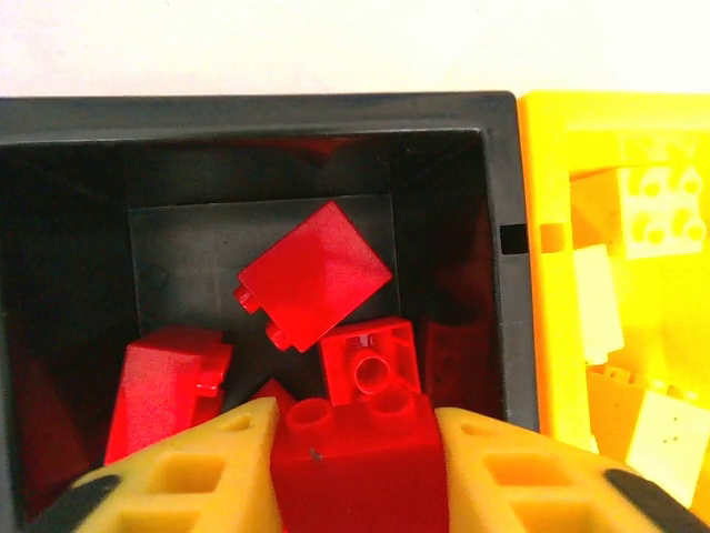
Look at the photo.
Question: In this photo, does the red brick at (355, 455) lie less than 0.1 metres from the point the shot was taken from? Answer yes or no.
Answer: Yes

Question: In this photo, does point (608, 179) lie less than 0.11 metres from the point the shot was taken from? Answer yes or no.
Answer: No

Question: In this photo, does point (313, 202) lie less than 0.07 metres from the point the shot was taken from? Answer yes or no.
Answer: No

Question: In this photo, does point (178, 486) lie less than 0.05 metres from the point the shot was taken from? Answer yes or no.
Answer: No

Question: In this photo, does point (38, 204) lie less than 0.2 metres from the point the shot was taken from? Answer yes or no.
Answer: Yes

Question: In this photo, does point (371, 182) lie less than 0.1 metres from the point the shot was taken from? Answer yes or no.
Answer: No

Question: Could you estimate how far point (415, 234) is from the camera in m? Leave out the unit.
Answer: 0.151

